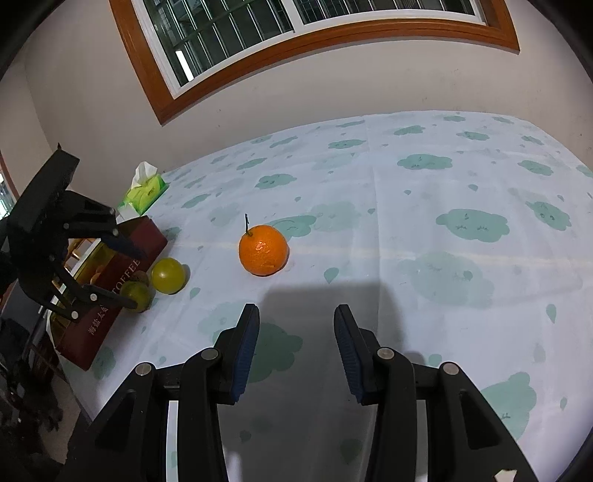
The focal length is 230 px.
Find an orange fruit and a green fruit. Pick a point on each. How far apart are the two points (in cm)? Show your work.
Orange fruit: pixel (262, 246), depth ≈ 16.8 cm
Green fruit: pixel (167, 275), depth ≈ 19.3 cm
Gap across the image ≈ 10.1 cm
Depth gap = 19.3 - 16.8 = 2.5 cm
Distance = √(gap across the image² + depth gap²) = √(10.1² + 2.5²) = 10.4 cm
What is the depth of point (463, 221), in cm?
15.2
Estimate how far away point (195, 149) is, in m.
0.933
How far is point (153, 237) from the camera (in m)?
0.276
